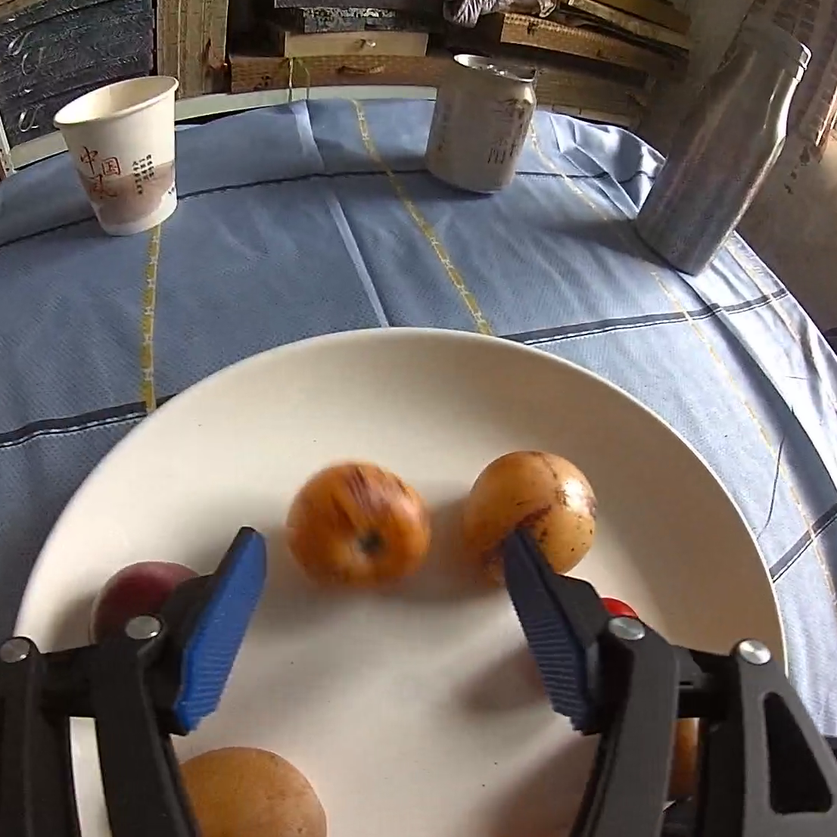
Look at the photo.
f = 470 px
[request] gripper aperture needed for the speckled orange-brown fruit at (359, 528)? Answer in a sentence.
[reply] The estimated width of the speckled orange-brown fruit at (359, 528) is 1.5 inches.
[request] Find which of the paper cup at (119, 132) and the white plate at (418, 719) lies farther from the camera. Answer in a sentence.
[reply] Of the paper cup at (119, 132) and the white plate at (418, 719), the one with the larger depth is the paper cup.
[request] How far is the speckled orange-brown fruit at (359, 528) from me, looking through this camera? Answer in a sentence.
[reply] Relative to the camera, the speckled orange-brown fruit at (359, 528) sits at a depth of 4.7 inches.
